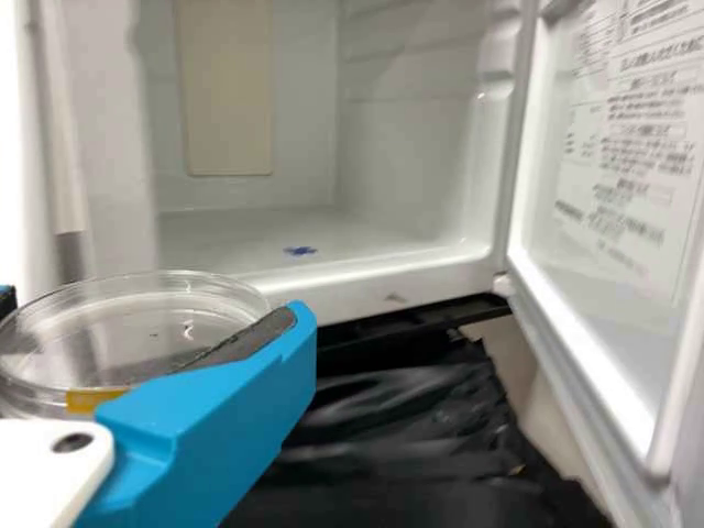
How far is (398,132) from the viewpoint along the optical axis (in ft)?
1.475

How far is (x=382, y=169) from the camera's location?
1.542ft

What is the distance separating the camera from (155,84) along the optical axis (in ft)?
1.435

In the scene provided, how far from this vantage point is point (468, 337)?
40.4 cm

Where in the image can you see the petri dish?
(143, 326)

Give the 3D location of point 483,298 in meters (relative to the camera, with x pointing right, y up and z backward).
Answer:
(0.106, -0.029, -0.399)

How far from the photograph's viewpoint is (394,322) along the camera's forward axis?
0.364m

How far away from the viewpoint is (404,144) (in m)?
0.447

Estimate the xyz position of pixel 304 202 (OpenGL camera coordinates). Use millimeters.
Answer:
(-50, 64, -523)

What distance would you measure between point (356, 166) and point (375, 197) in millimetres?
40

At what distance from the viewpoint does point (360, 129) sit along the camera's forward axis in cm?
48.4

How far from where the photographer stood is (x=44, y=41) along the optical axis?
0.199 metres

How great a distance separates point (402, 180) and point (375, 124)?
0.206 ft
